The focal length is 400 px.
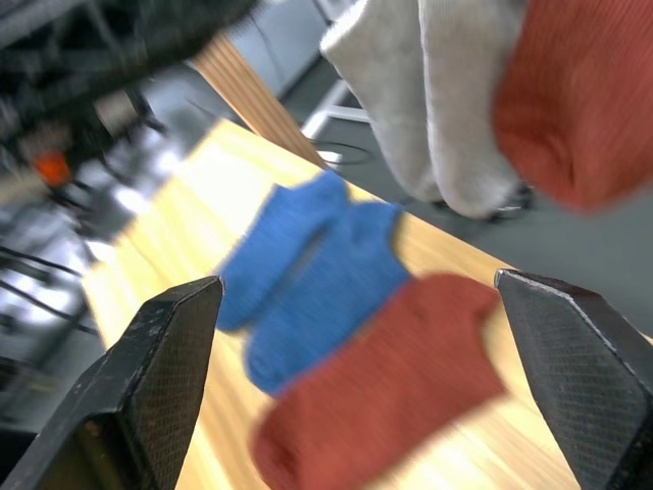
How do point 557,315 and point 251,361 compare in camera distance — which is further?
point 251,361

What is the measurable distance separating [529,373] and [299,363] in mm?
215

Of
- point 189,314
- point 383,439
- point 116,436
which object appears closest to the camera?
point 116,436

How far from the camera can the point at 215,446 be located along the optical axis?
0.963 ft

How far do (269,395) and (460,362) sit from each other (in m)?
0.139

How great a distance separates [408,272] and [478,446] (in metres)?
0.116

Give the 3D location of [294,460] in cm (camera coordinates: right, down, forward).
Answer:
(-2.1, 14.0, 25.4)

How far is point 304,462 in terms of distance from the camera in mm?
250

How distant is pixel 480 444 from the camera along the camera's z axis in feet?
0.707

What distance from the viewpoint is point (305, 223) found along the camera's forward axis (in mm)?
358

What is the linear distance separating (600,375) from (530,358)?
2.5 cm

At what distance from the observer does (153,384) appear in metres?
0.064

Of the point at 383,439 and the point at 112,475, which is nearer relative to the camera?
the point at 112,475

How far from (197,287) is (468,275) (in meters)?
0.216

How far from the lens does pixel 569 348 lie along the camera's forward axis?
0.073 metres

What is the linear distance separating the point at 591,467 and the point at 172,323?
0.251 ft

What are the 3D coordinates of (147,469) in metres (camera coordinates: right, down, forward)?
(-0.028, 0.035, 0.062)

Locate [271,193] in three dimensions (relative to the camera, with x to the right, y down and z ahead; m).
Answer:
(-0.057, -0.050, 0.412)

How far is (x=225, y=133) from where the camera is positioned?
536mm

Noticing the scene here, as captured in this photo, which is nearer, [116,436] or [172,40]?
[116,436]

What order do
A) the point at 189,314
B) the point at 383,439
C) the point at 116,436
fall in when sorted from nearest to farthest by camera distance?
the point at 116,436 < the point at 189,314 < the point at 383,439

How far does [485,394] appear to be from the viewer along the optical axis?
8.73 inches

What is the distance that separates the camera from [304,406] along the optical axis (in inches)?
10.43
